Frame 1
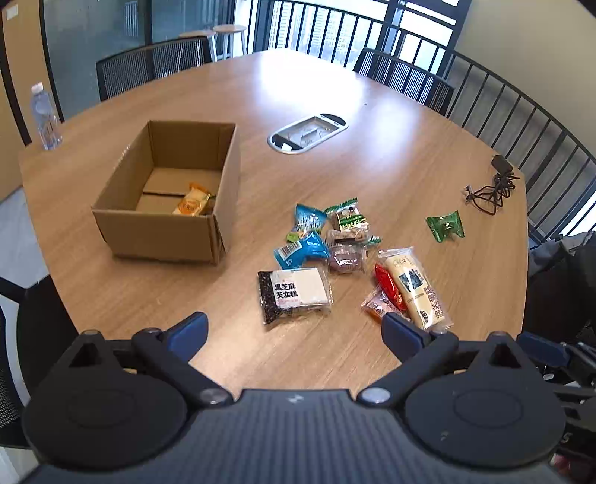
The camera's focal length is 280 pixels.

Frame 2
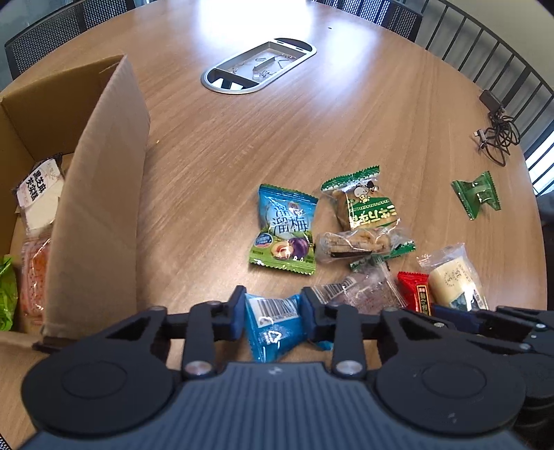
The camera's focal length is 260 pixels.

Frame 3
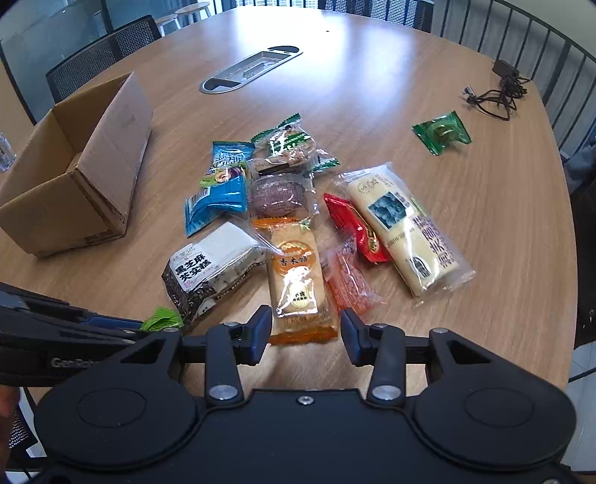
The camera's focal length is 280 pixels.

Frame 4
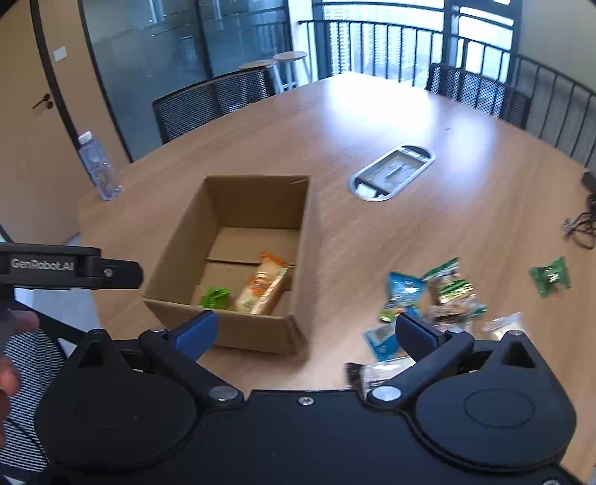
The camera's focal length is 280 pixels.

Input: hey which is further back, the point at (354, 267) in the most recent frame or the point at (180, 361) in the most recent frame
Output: point at (354, 267) in the most recent frame
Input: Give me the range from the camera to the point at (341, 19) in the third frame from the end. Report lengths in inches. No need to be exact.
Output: 20
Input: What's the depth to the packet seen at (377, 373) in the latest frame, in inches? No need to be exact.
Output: 10
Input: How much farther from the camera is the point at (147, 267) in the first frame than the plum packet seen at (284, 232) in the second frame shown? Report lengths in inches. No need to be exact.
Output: 6
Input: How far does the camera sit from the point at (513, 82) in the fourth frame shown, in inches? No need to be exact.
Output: 41
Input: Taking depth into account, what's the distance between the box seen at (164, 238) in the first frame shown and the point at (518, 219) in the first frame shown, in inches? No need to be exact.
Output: 31
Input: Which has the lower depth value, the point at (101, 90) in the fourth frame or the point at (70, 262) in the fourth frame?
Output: point at (70, 262) in the fourth frame
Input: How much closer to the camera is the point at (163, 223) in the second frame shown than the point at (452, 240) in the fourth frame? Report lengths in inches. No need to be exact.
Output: 8
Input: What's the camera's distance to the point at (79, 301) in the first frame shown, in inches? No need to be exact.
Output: 11
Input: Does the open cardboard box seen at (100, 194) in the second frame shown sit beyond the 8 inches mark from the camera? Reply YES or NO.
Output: NO
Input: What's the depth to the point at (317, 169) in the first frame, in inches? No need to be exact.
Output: 20
